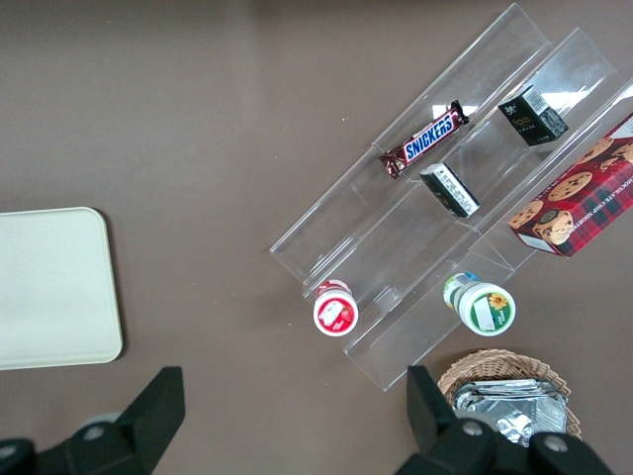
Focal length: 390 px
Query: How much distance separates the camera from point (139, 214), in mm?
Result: 628
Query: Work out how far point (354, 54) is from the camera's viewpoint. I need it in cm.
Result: 59.5
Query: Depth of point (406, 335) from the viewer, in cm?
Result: 57.8
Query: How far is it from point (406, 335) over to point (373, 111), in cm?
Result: 34.3
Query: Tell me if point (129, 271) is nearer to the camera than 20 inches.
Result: no
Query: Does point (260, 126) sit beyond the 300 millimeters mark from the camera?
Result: yes
